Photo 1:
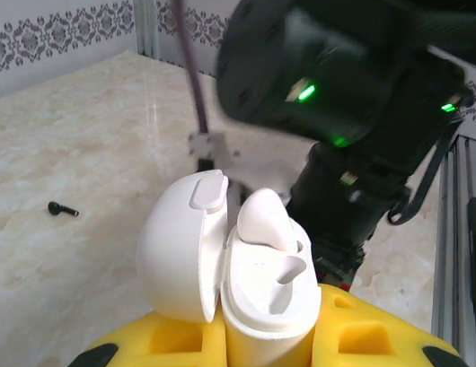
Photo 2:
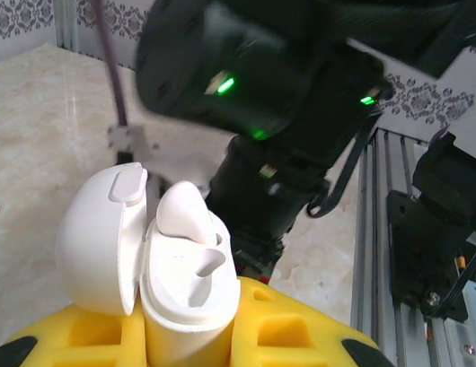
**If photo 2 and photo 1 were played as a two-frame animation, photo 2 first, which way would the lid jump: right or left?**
right

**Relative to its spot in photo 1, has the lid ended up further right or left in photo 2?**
left

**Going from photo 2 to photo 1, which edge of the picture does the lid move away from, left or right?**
left

